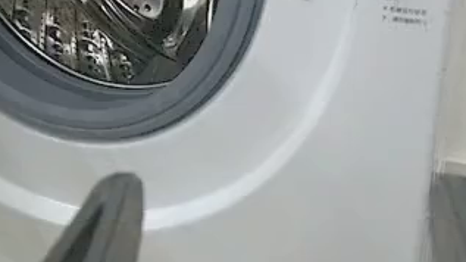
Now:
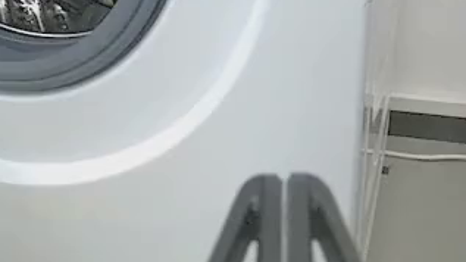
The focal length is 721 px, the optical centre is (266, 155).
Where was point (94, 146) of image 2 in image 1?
[160, 196]
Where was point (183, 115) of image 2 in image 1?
[249, 170]
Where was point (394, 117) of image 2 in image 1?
[447, 180]
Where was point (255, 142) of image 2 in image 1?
[321, 200]
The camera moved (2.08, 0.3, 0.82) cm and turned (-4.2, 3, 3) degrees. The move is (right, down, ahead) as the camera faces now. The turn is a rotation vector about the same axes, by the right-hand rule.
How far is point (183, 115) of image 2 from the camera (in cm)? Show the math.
Same point in image 1: (249, 170)
Lens distortion: small
Without the rotation = (249, 170) rotated by (4.2, -3, -3) degrees = (211, 119)
Disparity in x = 211 - 183 = 28 px
Pixels from centre = 211 - 266 = -55 px
Depth = (focal length × move right - pixels from centre × move ahead) / disparity = (721 × 2.08 - (-55) × 0.82) / 28 = (1499.68 - (-45.1)) / 28 = 1544.78 / 28 = 55.2 cm
